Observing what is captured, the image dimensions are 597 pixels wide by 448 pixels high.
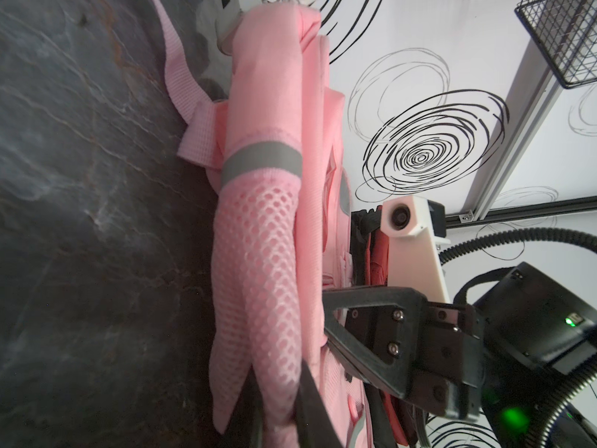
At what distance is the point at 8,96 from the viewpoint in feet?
0.190

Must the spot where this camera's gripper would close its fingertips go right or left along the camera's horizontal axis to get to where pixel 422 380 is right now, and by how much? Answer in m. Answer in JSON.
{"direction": "right", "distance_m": 0.085}

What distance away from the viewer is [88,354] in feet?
0.226

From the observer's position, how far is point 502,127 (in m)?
0.600

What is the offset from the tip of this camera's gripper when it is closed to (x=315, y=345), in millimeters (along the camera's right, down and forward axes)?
(14, -8, 1)

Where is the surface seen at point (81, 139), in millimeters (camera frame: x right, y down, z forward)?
(-69, -25, 74)

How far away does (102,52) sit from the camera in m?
0.085

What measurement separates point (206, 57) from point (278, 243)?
0.456ft

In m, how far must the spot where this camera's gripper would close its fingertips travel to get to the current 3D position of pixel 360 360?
0.079

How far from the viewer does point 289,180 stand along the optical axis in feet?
0.272

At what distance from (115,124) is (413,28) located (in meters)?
0.492

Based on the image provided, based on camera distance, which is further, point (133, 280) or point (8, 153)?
point (133, 280)

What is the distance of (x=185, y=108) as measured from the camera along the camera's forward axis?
0.125 metres

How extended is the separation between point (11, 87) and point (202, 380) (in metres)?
0.121

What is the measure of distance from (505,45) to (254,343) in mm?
616

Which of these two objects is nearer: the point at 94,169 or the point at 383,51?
the point at 94,169

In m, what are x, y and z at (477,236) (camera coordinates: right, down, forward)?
(0.560, 0.036, 0.843)

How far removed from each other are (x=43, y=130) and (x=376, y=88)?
53.8cm

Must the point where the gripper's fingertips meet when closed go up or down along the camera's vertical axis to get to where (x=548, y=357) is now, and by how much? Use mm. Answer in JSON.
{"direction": "down", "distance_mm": 32}

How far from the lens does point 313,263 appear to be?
3.88 inches

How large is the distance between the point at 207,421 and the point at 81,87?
0.139m

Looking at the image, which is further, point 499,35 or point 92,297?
point 499,35

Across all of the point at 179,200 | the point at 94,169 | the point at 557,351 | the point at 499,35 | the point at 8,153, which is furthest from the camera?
the point at 499,35

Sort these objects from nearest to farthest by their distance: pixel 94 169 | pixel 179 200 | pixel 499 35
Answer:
pixel 94 169
pixel 179 200
pixel 499 35

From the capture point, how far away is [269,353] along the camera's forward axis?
70 millimetres

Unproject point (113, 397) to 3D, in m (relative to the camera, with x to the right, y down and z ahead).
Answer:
(-0.059, 0.052, 0.075)

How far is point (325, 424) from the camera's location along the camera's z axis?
6.3 cm
